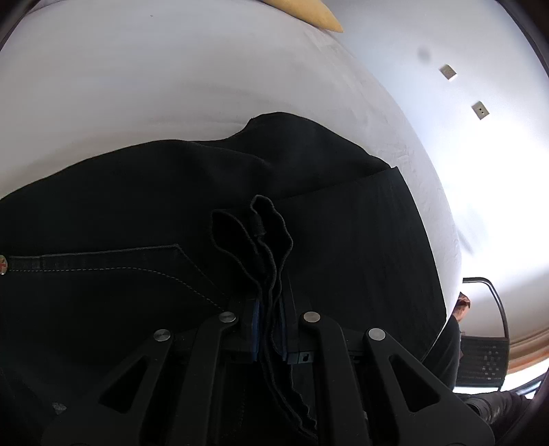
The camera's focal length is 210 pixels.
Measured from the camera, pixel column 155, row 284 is 10.3 cm away.
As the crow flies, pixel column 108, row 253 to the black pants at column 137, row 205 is 3.3 cm.
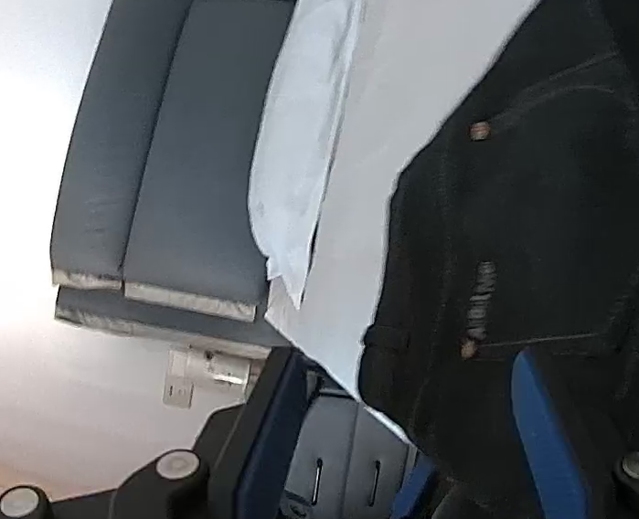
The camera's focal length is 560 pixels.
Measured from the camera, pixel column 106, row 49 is 145.3 cm away.
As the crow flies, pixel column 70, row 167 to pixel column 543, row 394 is 154.5 cm.
